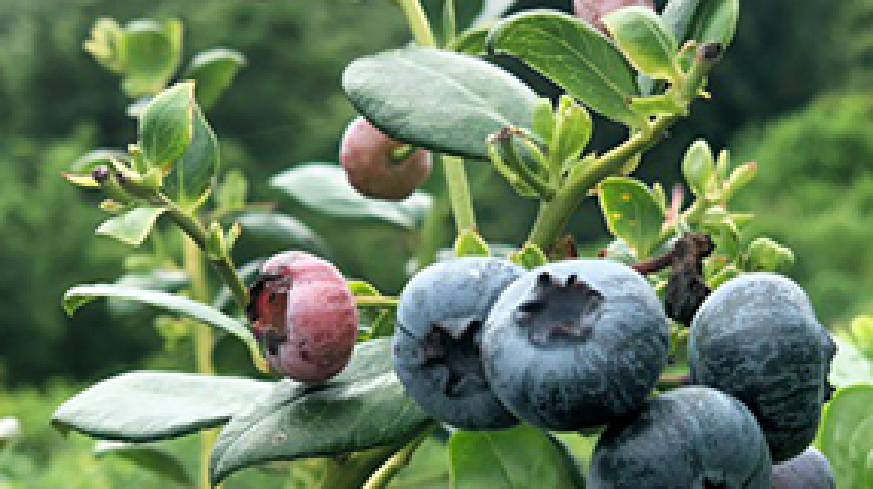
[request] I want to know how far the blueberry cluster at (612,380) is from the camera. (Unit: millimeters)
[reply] Estimated at 178 mm.
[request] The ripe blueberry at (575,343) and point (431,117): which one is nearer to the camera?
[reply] Going with the ripe blueberry at (575,343).
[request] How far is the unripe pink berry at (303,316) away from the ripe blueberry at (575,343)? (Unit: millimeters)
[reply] roughly 30 mm
